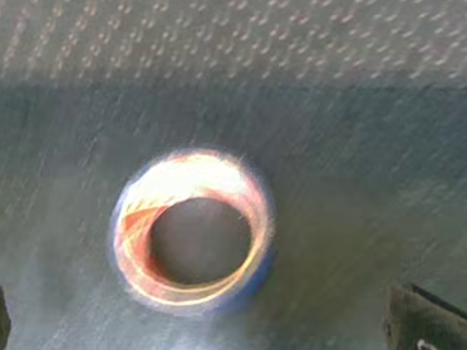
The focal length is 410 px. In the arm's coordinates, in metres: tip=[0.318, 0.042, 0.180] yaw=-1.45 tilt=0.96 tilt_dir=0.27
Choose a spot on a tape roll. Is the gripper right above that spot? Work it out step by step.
Tape roll: at (195, 232)
Going straight down, the gripper lands at: (253, 336)
Offset right in the picture ≈ -0.038 m
Offset up in the picture ≈ 0.067 m
Picture right, in the arm's axes = (cos(yaw), sin(yaw)) = (cos(-1.45), sin(-1.45)) = (0.121, -0.993)
Picture up, in the arm's axes = (-sin(yaw), cos(yaw)) = (0.993, 0.121)
Move = offset right × picture right + offset up × picture up = -0.038 × (0.121, -0.993) + 0.067 × (0.993, 0.121) = (0.062, 0.046) m
New position = tip + move = (0.318, 0.042) + (0.062, 0.046) = (0.380, 0.088) m
Length of the move = √(0.062² + 0.046²) = 0.077 m
Lined up (within 0.02 m)? 0.077 ≥ 0.02, so no
